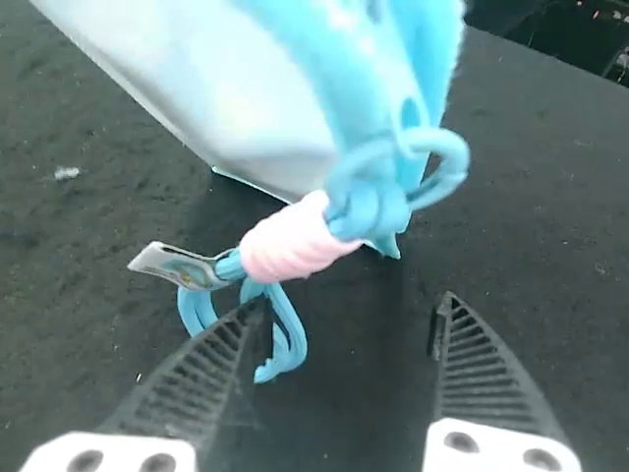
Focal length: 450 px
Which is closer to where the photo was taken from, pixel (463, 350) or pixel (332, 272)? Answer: pixel (463, 350)
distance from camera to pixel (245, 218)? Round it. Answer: 0.24 meters
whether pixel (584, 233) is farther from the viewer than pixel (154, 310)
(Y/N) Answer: Y
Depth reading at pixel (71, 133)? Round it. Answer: 0.26 meters
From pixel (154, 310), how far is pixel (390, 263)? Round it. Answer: 0.12 meters
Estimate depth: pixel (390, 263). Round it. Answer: 0.23 meters
